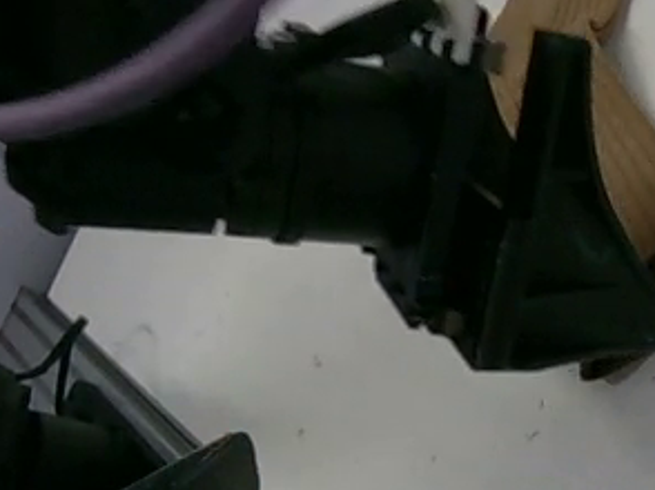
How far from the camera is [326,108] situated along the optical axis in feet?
0.820

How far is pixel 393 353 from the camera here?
46.0cm

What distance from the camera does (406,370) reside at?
448mm

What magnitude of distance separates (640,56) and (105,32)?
285 mm

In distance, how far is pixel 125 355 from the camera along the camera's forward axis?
0.687 meters

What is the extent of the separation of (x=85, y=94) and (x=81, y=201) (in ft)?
0.160

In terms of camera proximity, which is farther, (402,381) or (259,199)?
(402,381)

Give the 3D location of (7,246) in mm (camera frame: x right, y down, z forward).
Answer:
(-278, 5, 845)

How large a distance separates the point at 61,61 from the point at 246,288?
39.0cm

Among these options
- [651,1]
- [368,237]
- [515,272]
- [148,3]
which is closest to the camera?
[148,3]

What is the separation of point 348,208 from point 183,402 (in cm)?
37.5

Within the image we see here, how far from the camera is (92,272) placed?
0.782 m

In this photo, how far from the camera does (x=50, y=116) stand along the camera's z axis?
20.7 cm

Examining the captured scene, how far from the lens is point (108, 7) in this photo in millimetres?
192

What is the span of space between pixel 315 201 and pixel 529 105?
66 mm

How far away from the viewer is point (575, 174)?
0.248 meters

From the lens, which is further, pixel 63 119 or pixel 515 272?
pixel 515 272

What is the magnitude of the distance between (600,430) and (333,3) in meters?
0.394

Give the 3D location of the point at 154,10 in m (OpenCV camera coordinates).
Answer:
(-0.033, -0.047, 0.192)

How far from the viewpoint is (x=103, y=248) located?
779 mm

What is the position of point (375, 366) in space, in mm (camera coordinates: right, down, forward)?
(26, 65, 468)

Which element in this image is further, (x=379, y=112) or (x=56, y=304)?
(x=56, y=304)

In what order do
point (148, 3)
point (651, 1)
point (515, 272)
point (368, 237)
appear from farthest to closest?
point (651, 1), point (368, 237), point (515, 272), point (148, 3)
